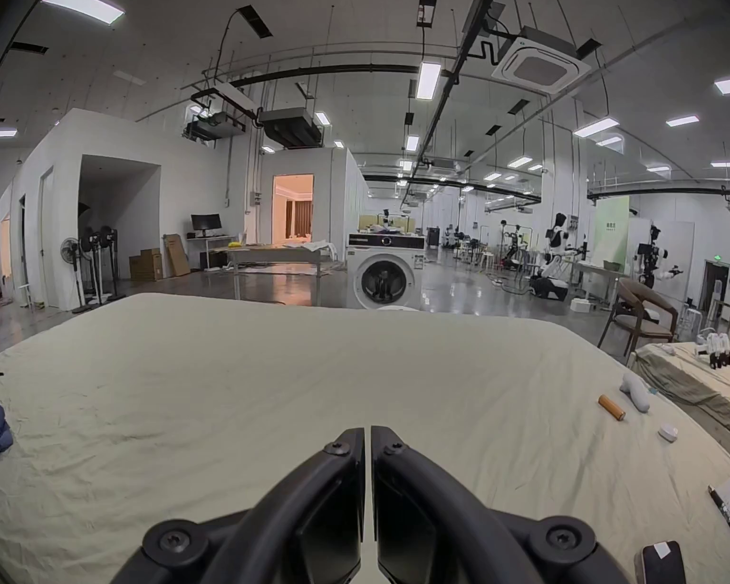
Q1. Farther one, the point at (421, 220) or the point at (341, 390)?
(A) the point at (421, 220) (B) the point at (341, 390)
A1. A

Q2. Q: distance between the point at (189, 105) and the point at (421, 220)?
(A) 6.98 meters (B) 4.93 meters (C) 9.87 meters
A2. A

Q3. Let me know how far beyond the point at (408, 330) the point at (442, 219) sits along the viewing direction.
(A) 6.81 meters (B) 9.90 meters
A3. A

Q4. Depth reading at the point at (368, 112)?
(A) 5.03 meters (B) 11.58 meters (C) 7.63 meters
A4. C

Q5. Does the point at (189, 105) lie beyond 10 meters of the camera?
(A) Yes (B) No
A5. B

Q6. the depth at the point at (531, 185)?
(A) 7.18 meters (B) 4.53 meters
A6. A

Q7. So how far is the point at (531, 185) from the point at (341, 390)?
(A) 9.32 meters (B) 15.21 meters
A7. A

